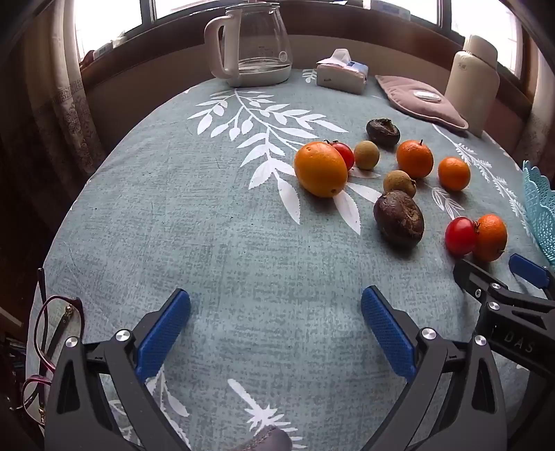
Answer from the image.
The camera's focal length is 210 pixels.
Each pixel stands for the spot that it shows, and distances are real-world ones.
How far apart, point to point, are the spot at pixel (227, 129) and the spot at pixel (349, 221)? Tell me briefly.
approx 17.6 centimeters

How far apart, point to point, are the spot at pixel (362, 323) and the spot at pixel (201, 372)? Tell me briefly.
approx 8.9 centimeters

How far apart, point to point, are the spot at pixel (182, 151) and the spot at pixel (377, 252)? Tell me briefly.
approx 20.8 centimeters

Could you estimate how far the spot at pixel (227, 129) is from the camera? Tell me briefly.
The spot at pixel (227, 129) sits about 22.7 centimeters away.

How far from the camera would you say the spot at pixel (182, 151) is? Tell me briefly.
It's about 20.3 centimeters away.

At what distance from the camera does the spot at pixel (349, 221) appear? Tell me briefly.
The spot at pixel (349, 221) sits about 14.5 centimeters away.

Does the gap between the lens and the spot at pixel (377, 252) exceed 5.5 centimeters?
Yes

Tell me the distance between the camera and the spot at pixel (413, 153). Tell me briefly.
I'd say 16.0 centimeters.

